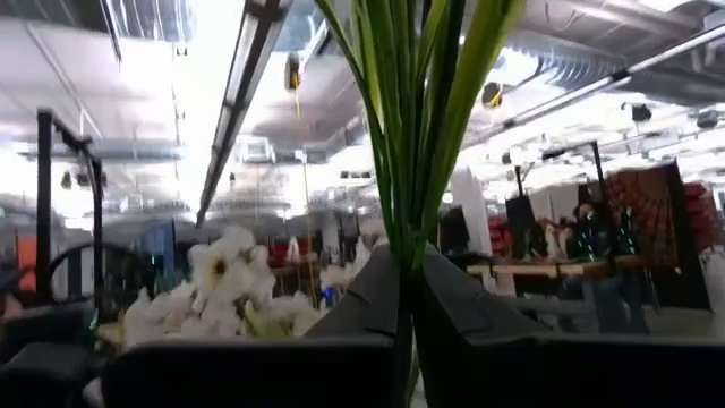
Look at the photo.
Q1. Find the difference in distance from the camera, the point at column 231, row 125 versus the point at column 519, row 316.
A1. 3.06 meters

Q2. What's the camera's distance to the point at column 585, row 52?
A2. 3.53 meters

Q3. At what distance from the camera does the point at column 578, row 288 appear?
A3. 2.80 meters

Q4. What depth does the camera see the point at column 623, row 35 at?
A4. 3.47 meters

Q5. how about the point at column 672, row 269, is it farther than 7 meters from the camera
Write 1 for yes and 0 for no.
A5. 0

